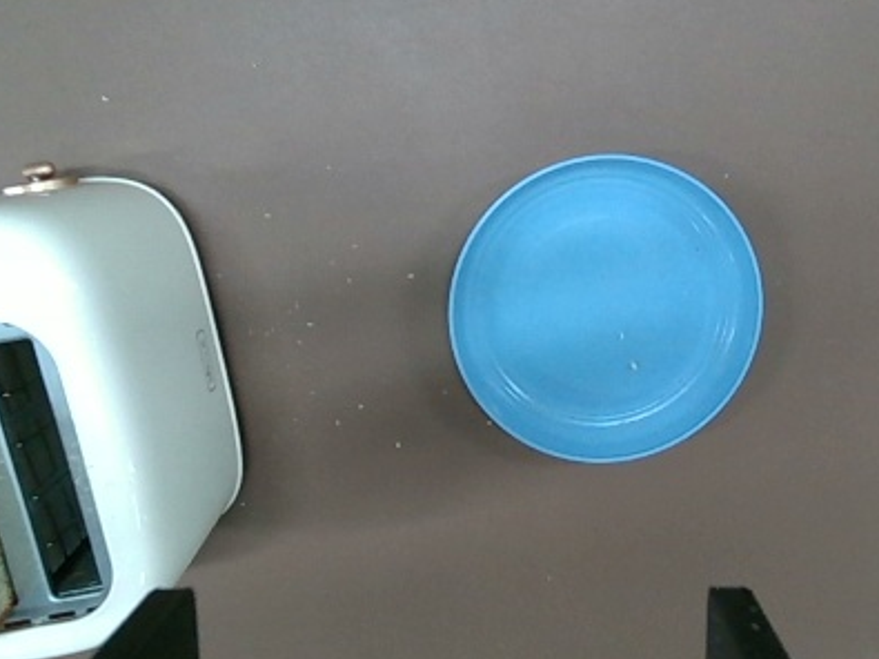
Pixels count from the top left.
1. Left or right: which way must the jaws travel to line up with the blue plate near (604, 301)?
Right.
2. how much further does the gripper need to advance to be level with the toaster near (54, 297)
9 in.
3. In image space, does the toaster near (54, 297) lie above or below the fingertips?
Above.
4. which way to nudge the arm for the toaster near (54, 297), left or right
Left.
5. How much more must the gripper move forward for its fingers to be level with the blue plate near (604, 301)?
16 in.
